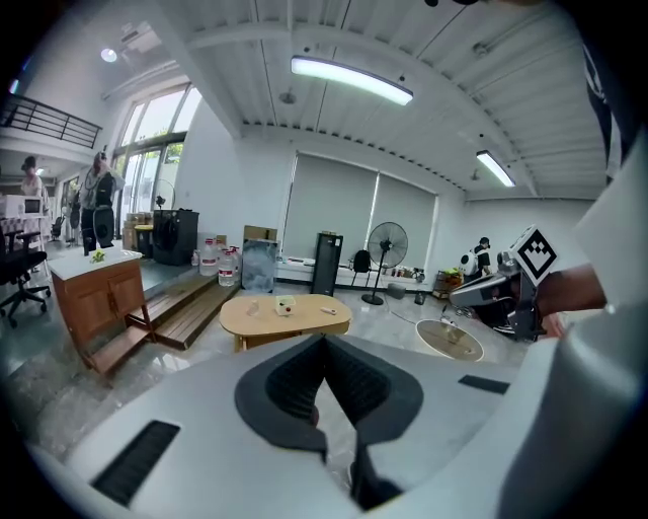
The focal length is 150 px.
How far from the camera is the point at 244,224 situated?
264.7 cm

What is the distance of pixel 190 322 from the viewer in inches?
44.58

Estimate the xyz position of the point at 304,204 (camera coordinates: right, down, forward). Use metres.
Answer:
(-0.356, -1.076, 2.910)

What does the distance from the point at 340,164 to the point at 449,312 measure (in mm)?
3762

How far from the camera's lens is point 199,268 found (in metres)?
2.02

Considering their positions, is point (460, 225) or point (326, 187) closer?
point (326, 187)

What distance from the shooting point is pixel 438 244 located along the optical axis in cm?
331.6

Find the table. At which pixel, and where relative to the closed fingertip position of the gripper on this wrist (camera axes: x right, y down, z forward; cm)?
(285, 321), offset (-26.1, 37.3, 87.2)

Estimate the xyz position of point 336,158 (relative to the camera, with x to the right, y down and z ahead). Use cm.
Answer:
(28.6, -200.8, 274.8)

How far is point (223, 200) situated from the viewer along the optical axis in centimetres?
249.7

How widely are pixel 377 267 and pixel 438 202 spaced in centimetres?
237.0

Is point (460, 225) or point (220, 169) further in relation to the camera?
point (460, 225)

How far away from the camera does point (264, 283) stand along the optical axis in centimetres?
235.2

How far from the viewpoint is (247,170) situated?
248.5 centimetres

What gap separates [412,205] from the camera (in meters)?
3.24

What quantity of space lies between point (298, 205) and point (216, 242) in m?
1.63

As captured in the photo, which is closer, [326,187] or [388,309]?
[388,309]

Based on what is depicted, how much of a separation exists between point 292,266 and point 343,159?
2369mm
